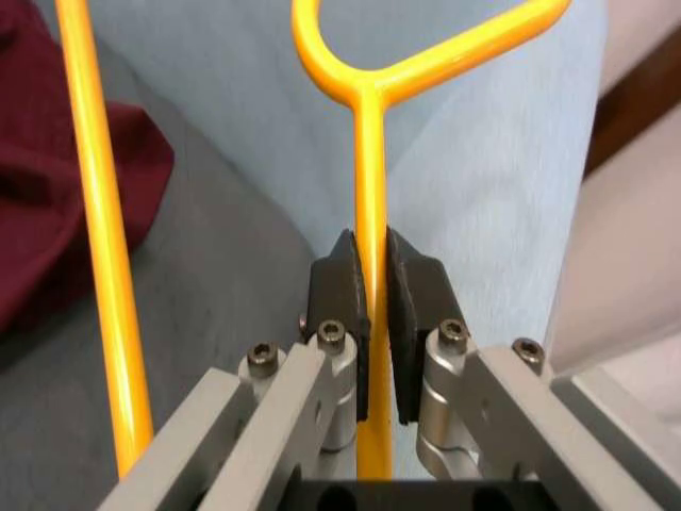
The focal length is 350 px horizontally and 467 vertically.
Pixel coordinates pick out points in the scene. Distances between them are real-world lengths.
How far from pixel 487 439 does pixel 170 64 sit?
484 mm

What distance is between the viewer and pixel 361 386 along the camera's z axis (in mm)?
93

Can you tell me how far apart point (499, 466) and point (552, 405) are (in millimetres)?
15

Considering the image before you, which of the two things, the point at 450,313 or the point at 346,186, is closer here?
the point at 450,313

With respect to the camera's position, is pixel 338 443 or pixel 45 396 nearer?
pixel 338 443

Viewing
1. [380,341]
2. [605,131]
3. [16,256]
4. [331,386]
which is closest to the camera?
[331,386]

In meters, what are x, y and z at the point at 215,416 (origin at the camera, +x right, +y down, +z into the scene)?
(-0.024, 0.024, 0.068)

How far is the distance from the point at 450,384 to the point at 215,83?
0.427 metres

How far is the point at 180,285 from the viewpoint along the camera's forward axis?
1.120 ft

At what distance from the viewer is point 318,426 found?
74mm

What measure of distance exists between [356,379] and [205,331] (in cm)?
28.0

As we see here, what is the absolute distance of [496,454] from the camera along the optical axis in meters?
0.070

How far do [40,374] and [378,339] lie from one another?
272 mm

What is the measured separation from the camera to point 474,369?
0.076 meters

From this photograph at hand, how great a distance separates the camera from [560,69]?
0.299 meters

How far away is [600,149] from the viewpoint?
363 mm

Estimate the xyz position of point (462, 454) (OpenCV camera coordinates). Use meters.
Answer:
(0.032, 0.038, 0.089)

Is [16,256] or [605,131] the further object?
[605,131]

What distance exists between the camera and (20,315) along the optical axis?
0.249 metres

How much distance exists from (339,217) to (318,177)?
49 mm

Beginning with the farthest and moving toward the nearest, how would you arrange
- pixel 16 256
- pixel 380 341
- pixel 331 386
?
1. pixel 16 256
2. pixel 380 341
3. pixel 331 386

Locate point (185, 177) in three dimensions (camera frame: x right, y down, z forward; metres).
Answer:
(-0.184, -0.073, 0.418)

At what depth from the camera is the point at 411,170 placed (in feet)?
1.285
